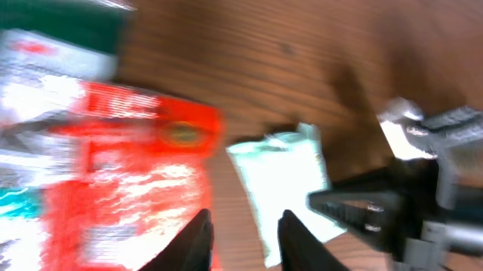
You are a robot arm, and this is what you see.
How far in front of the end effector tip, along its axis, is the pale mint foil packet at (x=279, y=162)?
15.3cm
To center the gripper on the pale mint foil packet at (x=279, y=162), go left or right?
right
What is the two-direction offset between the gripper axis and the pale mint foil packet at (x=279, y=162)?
3.9cm right, then 7.0cm down
